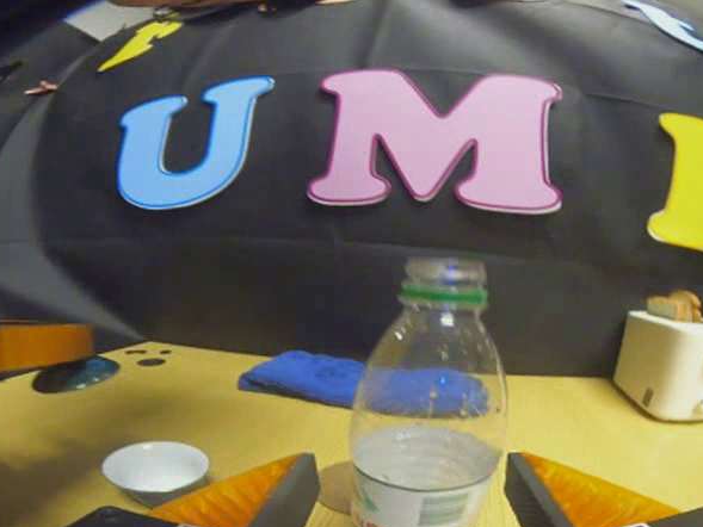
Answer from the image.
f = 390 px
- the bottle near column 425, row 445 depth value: 13.3 centimeters
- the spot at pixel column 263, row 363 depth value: 70.4 centimeters
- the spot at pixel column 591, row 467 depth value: 29.1 centimeters
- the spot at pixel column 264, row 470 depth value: 12.0 centimeters
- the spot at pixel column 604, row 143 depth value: 54.3 centimeters
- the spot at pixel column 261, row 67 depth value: 63.5 centimeters
